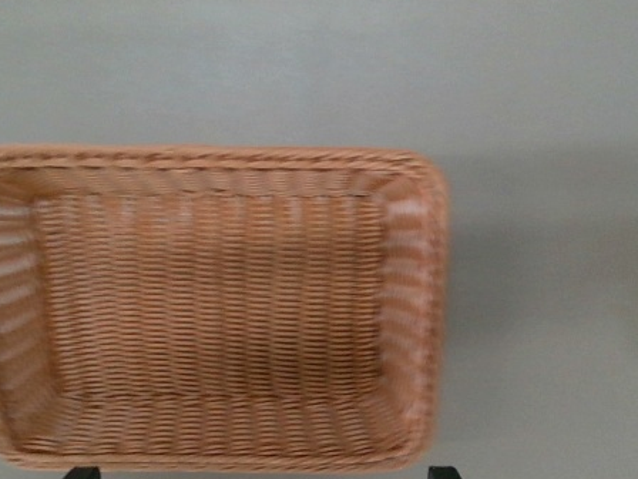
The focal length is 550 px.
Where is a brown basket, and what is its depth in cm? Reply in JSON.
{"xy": [177, 307], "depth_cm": 45.1}
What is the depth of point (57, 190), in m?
0.42
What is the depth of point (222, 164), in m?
0.37
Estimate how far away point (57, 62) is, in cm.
41.5
